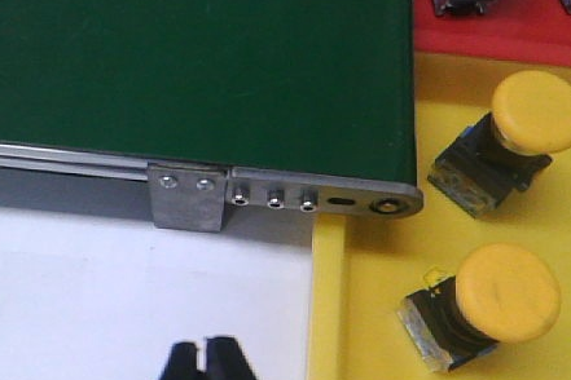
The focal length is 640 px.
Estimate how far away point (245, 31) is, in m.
0.28
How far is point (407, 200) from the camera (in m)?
0.26
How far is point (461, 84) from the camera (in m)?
0.34
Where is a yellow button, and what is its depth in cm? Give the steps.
Position in the image: (508, 290)
Edges: (456, 292), (559, 292)
Size in pixels = 559 - 456 = 103 px
Actual size ≈ 3.7 cm
Distance from the camera = focal length * actual size / size in pixels = 640 * 3.7 / 103 = 23.0 cm
